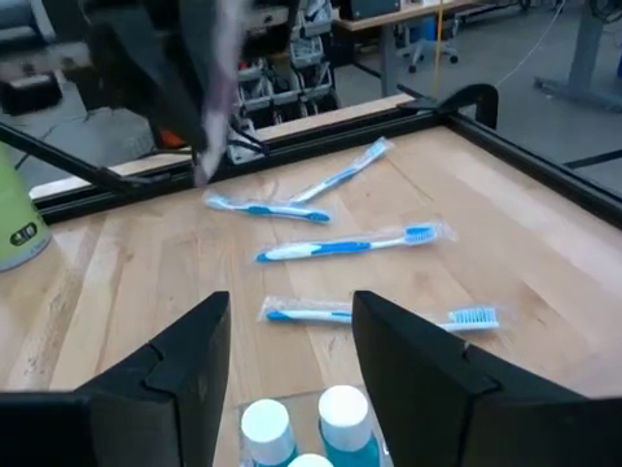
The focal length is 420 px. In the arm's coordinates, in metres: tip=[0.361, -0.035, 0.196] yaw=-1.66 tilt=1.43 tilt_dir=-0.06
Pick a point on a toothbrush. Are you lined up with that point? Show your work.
Toothbrush: pixel (423, 232)
Spot straight below the gripper: below the image
Error right in the image ≈ 0.132 m
Error up in the image ≈ 0.290 m
Image right, in the arm's axes = (cos(yaw), sin(yaw)) = (cos(-1.66), sin(-1.66)) = (-0.089, -0.996)
Image up, in the arm's axes = (-sin(yaw), cos(yaw)) = (0.996, -0.089)
Move = error right × image right + error up × image up = 0.132 × (-0.089, -0.996) + 0.290 × (0.996, -0.089) = (0.277, -0.157) m
Goal = tip + move = (0.361, -0.035) + (0.277, -0.157) = (0.638, -0.192) m
Length of the move = √(0.277² + (-0.157)²) = 0.318 m
Lined up (within 0.02 m)? 0.318 ≥ 0.02, so no
